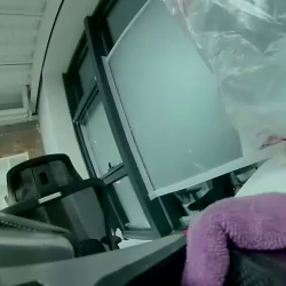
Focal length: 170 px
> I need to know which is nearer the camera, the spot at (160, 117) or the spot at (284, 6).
spot at (284, 6)
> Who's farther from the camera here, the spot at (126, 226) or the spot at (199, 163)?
spot at (126, 226)
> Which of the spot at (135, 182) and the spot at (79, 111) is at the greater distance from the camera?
spot at (79, 111)
